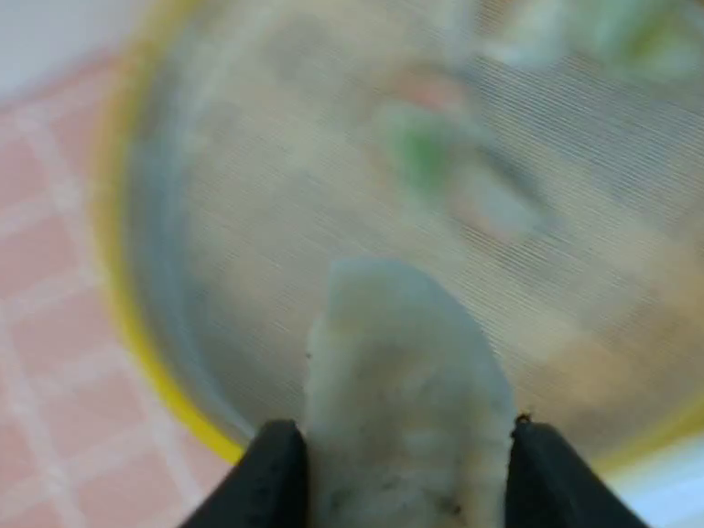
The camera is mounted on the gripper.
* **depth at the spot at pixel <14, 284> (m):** 0.359
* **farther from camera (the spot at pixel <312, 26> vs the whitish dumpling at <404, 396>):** spot at pixel <312, 26>
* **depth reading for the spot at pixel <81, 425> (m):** 0.346
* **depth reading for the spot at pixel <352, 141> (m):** 0.306
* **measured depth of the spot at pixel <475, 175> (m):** 0.298
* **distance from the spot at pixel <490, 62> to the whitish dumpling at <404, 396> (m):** 0.210
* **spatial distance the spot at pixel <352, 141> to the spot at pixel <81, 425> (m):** 0.163
